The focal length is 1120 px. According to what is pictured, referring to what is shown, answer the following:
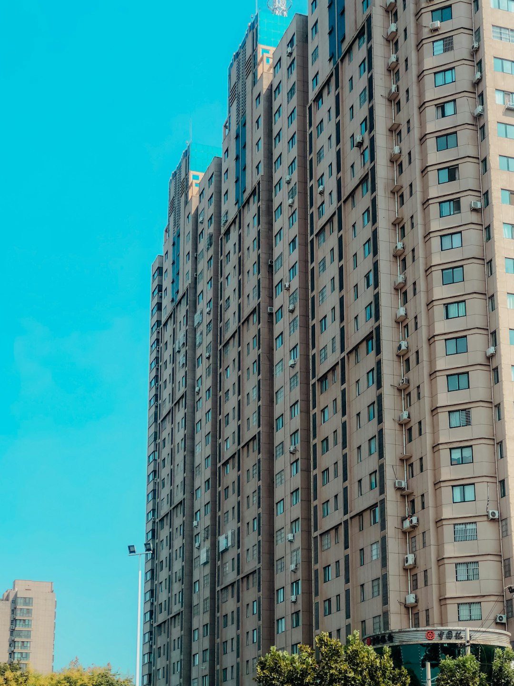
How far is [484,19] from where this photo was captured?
71062 mm

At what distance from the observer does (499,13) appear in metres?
71.6

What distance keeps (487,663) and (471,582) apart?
5.10 metres

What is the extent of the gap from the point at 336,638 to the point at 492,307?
2388cm

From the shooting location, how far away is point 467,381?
6531 centimetres

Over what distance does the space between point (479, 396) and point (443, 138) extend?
1704 cm

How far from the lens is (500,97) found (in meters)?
69.7

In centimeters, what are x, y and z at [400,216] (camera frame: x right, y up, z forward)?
(933, 821, 7275)

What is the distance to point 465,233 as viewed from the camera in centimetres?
6806

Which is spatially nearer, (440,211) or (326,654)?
(326,654)

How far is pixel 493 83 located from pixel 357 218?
533 inches

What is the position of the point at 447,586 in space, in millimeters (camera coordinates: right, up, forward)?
(10555, -13514, 62125)

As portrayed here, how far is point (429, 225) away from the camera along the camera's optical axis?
228 feet

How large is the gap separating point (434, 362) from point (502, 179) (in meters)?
12.0

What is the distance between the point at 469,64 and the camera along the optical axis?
2805 inches

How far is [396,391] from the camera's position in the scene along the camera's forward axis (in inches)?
2736

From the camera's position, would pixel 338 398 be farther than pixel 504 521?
Yes

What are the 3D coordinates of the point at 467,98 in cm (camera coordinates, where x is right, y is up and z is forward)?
(1325, 1541, 7056)

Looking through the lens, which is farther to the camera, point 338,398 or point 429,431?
point 338,398

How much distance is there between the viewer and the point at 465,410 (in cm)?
6481

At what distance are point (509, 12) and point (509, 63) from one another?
12.7 ft
